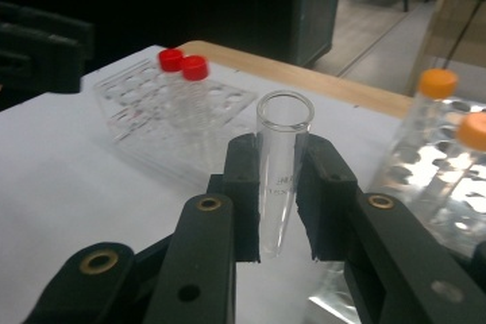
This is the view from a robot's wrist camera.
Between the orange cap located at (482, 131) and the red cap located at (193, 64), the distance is 18 centimetres.
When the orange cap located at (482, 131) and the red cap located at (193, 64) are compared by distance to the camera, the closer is the orange cap.
